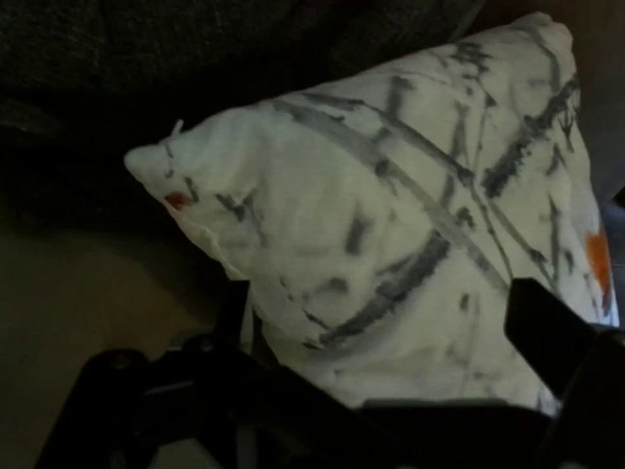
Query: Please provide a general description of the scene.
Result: A light-coloured pillow decorated with grey, branch-like strokes and small orange-red accents lies in a dimly lit setting. A dark, textured fabric surface is visible behind it, and a brownish surface appears to the left. The black parts of a gripper extend into the lower portion of the view.
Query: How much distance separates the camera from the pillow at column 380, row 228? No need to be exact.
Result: approximately 28 centimeters
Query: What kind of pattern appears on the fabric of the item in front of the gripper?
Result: The fabric bears a painterly pattern of grey, branch-like strokes with a few orange-red patches.
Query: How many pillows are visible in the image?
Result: There is one pillow visible.
